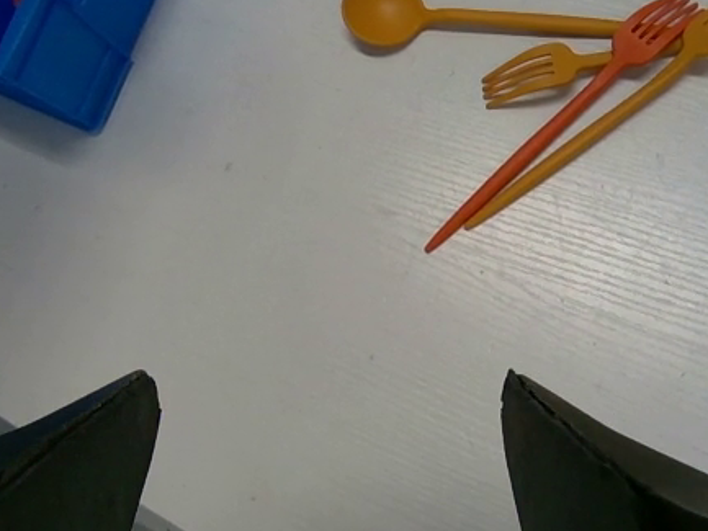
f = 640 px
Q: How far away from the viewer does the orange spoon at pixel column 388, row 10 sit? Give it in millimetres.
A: 364 mm
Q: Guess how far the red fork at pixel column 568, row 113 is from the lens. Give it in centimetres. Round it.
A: 32 cm
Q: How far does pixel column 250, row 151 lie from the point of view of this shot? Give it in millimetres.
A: 385 mm
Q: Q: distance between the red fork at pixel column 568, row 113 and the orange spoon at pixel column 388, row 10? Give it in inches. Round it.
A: 5 in
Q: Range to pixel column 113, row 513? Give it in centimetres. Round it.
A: 12 cm
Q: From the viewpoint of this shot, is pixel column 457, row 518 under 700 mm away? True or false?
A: true
